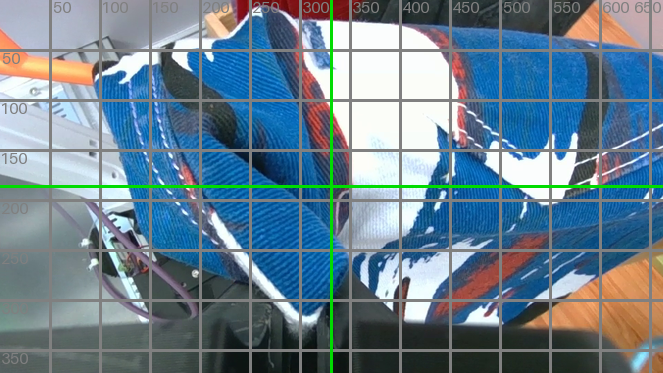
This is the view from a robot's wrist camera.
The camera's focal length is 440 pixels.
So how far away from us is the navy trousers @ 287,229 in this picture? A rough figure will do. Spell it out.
nine centimetres
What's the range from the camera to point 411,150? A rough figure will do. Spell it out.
twelve centimetres
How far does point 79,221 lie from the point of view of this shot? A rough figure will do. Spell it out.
fifty-six centimetres
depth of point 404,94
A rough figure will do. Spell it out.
twelve centimetres
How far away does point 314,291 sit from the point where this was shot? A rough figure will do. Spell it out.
eight centimetres
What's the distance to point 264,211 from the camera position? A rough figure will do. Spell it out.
nine centimetres
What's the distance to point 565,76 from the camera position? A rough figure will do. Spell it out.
fourteen centimetres
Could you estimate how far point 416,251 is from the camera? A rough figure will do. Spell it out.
fourteen centimetres
